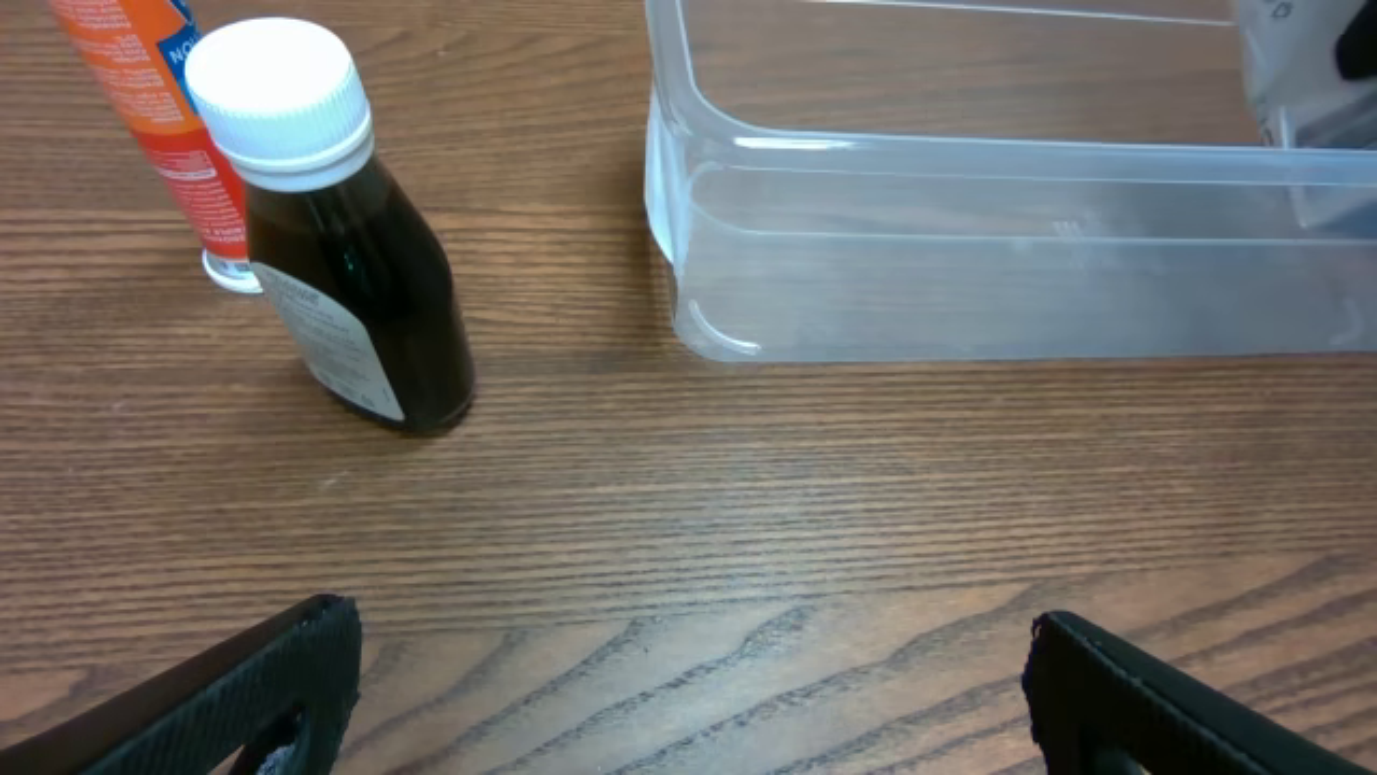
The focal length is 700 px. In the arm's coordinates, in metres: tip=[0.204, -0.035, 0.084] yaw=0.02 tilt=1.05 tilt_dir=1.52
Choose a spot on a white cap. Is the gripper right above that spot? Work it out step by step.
White cap: at (274, 85)
Where the gripper would land: (641, 738)
Offset right in the picture ~ -0.078 m
Offset up in the picture ~ 0.093 m
Picture right, in the arm's axes = (cos(yaw), sin(yaw)) = (cos(0.02), sin(0.02)) = (1.000, 0.020)
Picture up, in the arm's axes = (-sin(yaw), cos(yaw)) = (-0.020, 1.000)
Move = offset right * picture right + offset up * picture up = -0.078 * (1.000, 0.020) + 0.093 * (-0.020, 1.000) = (-0.080, 0.091) m
Target = tip + move = (0.204, -0.035) + (-0.080, 0.091) = (0.124, 0.056) m
Length of the move = sqrt((-0.080)**2 + 0.091**2) = 0.121 m
Lined up (within 0.02 m)? 0.121 >= 0.02, so no
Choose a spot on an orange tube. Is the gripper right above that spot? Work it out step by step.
Orange tube: at (136, 35)
Where the gripper would land: (641, 738)
Offset right in the picture ~ -0.133 m
Offset up in the picture ~ 0.138 m
Picture right, in the arm's axes = (cos(yaw), sin(yaw)) = (cos(0.02), sin(0.02)) = (1.000, 0.020)
Picture up, in the arm's axes = (-sin(yaw), cos(yaw)) = (-0.020, 1.000)
Move = offset right * picture right + offset up * picture up = -0.133 * (1.000, 0.020) + 0.138 * (-0.020, 1.000) = (-0.136, 0.135) m
Target = tip + move = (0.204, -0.035) + (-0.136, 0.135) = (0.068, 0.100) m
Length of the move = sqrt((-0.136)**2 + 0.135**2) = 0.192 m
Lined up (within 0.02 m)? 0.192 >= 0.02, so no
